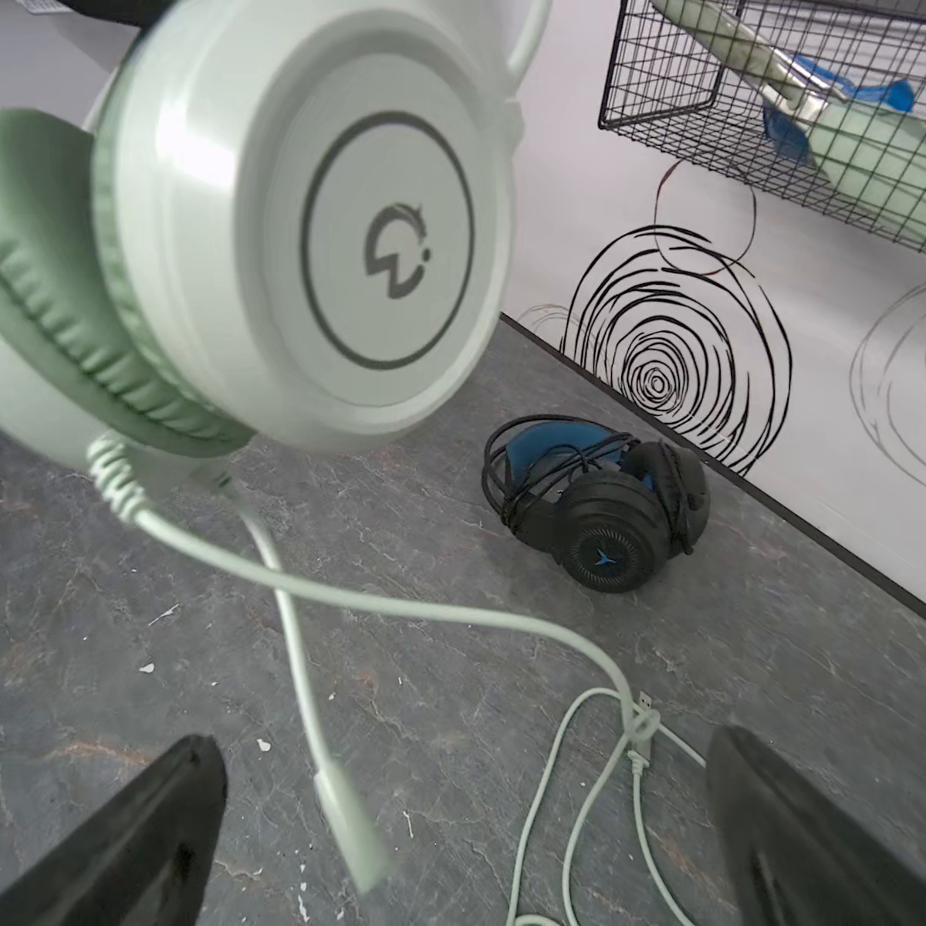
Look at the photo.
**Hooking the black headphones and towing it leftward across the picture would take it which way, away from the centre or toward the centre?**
toward the centre

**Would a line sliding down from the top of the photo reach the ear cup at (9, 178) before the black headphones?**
yes

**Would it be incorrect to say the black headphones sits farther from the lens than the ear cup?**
no

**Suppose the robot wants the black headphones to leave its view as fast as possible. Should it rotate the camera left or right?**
left

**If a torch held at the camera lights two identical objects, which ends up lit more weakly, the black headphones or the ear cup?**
the black headphones

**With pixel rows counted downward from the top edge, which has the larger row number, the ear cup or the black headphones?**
the black headphones

